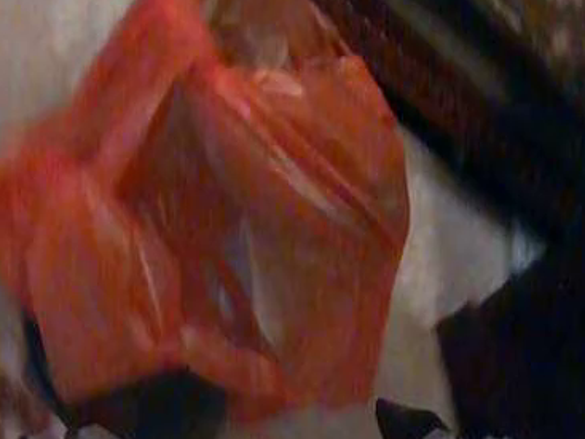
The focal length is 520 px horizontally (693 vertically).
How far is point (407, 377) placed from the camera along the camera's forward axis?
0.79 m

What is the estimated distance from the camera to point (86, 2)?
647 mm

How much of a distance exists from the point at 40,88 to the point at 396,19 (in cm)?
54.5

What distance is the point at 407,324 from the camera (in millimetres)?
855

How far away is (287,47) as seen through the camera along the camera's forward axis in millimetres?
420

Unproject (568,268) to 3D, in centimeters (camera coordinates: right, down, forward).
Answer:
(38.4, 5.3, 77.1)

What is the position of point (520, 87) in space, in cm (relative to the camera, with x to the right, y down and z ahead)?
(37.8, -16.5, 91.9)

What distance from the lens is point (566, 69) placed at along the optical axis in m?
0.87

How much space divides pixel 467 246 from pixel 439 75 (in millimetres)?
241

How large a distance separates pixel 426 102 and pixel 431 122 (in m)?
0.04

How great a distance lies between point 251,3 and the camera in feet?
1.35

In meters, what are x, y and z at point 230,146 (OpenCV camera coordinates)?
(-0.036, -0.031, 0.295)

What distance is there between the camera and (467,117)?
98.9cm

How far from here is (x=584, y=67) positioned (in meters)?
0.87

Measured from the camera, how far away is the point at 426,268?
954 mm
